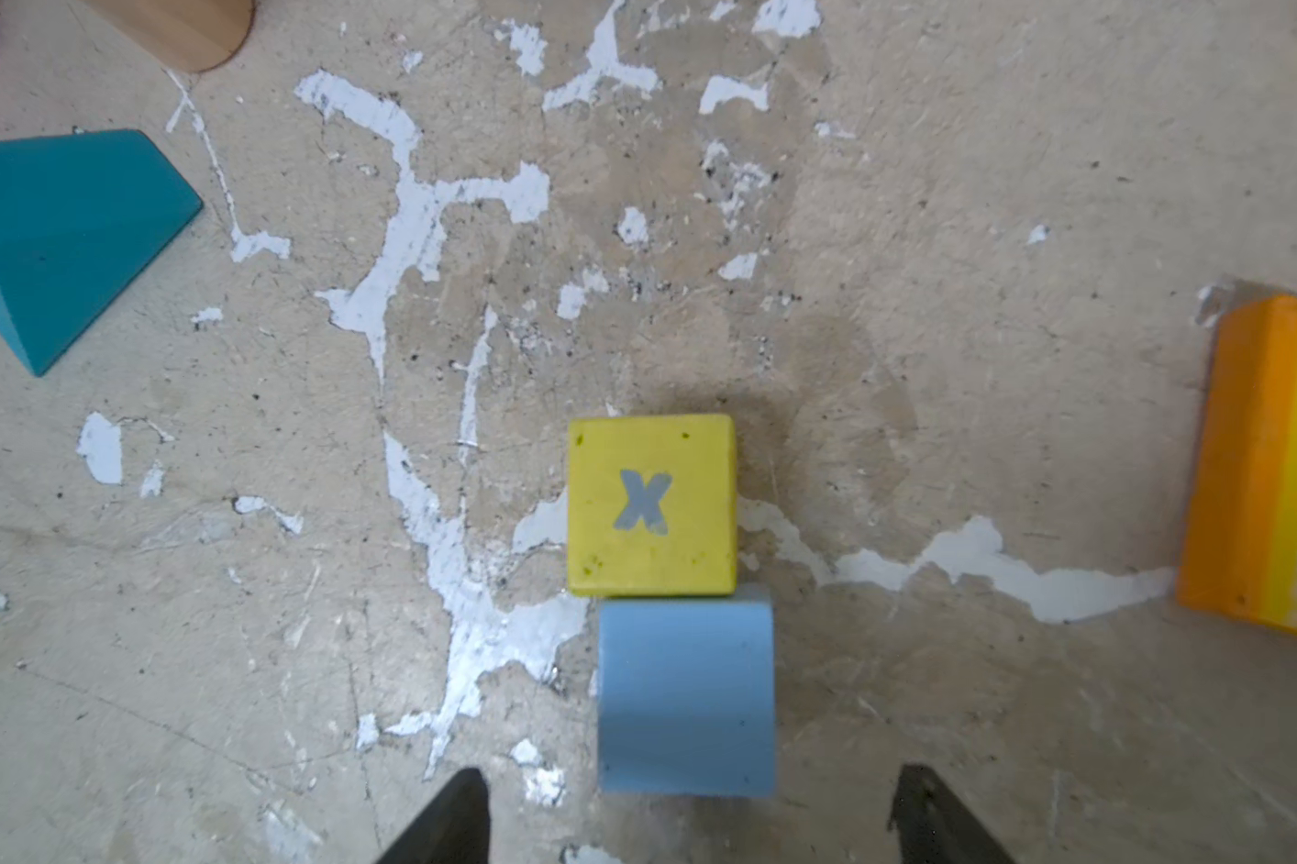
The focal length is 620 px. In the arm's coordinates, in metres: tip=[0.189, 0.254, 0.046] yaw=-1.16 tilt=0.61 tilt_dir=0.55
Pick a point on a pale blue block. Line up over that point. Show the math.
Pale blue block: at (687, 698)
Where the gripper would land: (689, 778)
Error right in the image ~ 0.000 m
Error up in the image ~ 0.012 m
Image right, in the arm's axes = (cos(yaw), sin(yaw)) = (cos(-1.16), sin(-1.16)) = (0.399, -0.917)
Image up, in the arm's axes = (-sin(yaw), cos(yaw)) = (0.917, 0.399)
Move = error right * image right + error up * image up = 0.000 * (0.399, -0.917) + 0.012 * (0.917, 0.399) = (0.011, 0.005) m
New position = tip + move = (0.189, 0.254) + (0.011, 0.005) = (0.200, 0.259) m
Length of the move = sqrt(0.011**2 + 0.005**2) = 0.012 m
Lined up already (within 0.02 m)? 0.012 < 0.02, so yes
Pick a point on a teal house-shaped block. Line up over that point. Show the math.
Teal house-shaped block: at (56, 235)
Where the gripper would land: (689, 778)
Error right in the image ~ -0.138 m
Error up in the image ~ 0.099 m
Image right, in the arm's axes = (cos(yaw), sin(yaw)) = (cos(-1.16), sin(-1.16)) = (0.399, -0.917)
Image up, in the arm's axes = (-sin(yaw), cos(yaw)) = (0.917, 0.399)
Move = error right * image right + error up * image up = -0.138 * (0.399, -0.917) + 0.099 * (0.917, 0.399) = (0.036, 0.166) m
New position = tip + move = (0.189, 0.254) + (0.036, 0.166) = (0.225, 0.420) m
Length of the move = sqrt(0.036**2 + 0.166**2) = 0.170 m
Lined up already (within 0.02 m)? 0.170 >= 0.02, so no
